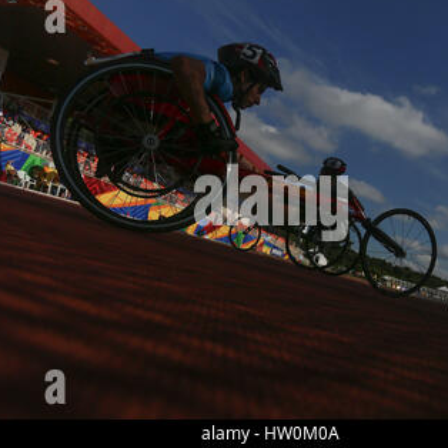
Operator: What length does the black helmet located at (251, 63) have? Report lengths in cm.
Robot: Roughly 28.6 centimetres at its longest.
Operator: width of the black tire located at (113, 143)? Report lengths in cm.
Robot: Around 68.3 centimetres across.
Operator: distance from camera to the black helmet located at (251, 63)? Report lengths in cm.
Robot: Looks like 179.7 centimetres.
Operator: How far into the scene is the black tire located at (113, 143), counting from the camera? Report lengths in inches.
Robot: Around 68.6 inches.
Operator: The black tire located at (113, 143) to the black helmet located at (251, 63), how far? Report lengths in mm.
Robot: Approximately 630 millimetres.
